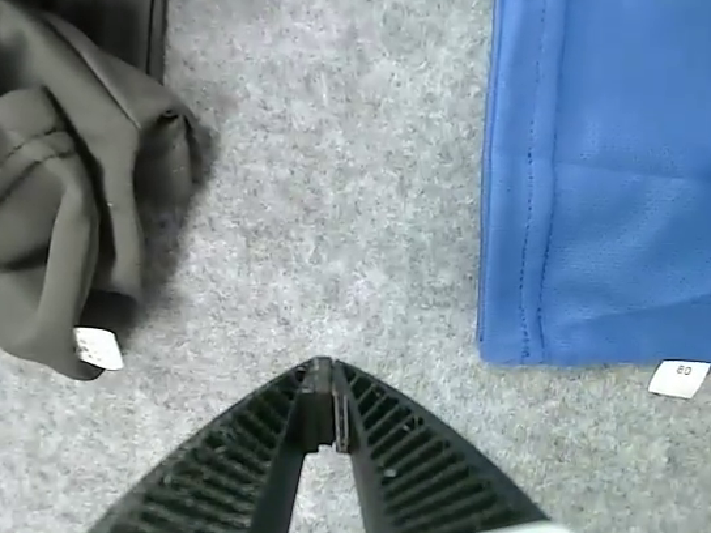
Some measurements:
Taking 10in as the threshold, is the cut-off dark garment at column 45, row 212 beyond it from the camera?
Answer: No.
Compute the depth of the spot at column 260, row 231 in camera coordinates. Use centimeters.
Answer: I'd estimate 19.0cm.
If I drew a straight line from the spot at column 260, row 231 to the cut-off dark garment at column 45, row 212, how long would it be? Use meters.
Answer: Best guess: 0.062m.
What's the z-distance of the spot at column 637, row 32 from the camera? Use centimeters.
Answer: Its depth is about 17.2cm.
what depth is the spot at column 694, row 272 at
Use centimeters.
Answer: Roughly 17.8cm from the viewpoint.
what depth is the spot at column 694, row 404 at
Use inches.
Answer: I'd estimate 7.4in.
